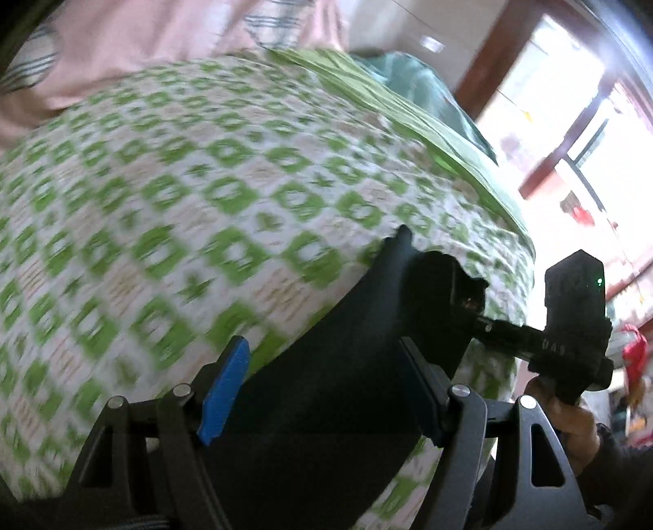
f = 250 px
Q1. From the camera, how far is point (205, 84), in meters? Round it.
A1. Somewhere near 0.28 meters.

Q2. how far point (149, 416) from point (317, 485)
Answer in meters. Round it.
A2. Looks like 0.11 meters.

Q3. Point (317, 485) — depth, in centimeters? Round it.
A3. It's about 11 centimeters away.

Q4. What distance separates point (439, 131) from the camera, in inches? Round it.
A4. It's 16 inches away.

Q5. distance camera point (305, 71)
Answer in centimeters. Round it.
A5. Close to 36 centimeters.

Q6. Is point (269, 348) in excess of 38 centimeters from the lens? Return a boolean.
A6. False

